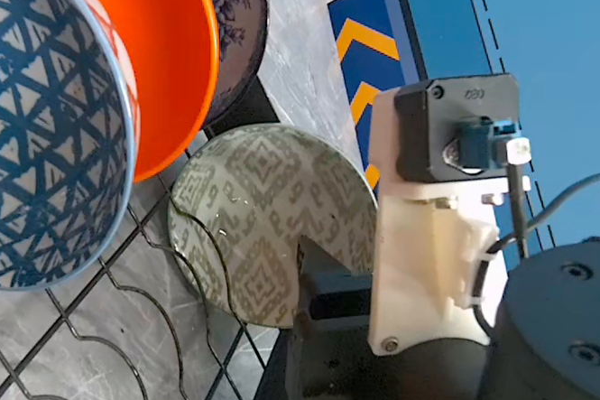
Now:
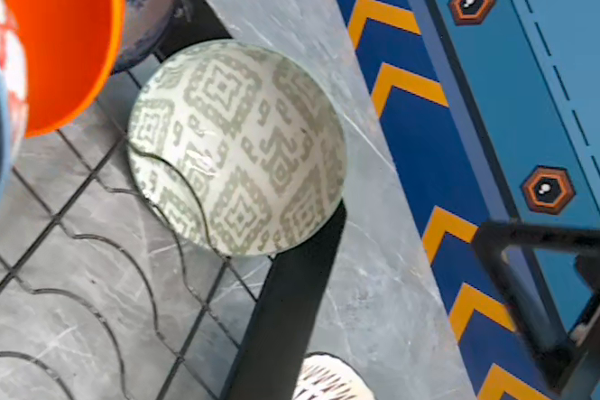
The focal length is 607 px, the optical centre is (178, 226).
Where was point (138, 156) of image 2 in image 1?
[176, 214]
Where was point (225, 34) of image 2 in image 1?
[275, 117]
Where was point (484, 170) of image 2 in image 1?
hidden
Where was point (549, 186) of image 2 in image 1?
hidden
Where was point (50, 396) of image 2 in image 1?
out of view
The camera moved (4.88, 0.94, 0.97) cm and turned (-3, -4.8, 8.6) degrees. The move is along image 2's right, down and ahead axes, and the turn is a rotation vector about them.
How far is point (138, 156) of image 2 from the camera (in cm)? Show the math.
Same point in image 1: (176, 214)
Lens distortion: small
Without the rotation = (176, 214) rotated by (3, 4.8, -8.6) degrees = (223, 179)
Disparity in x = 223 - 138 = 85 px
Pixels from centre = 223 - 178 = 45 px
Depth = (focal length * move right - pixels from centre * move ahead) / disparity = (607 * 4.88 - 45 * 0.97) / 85 = (2962.16 - 43.65) / 85 = 2918.51 / 85 = 34.3 cm
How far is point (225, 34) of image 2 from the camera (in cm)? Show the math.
Same point in image 1: (275, 117)
Lens distortion: small, but non-square pixels can throw off triangulation
Depth by eye: about 34.9 cm
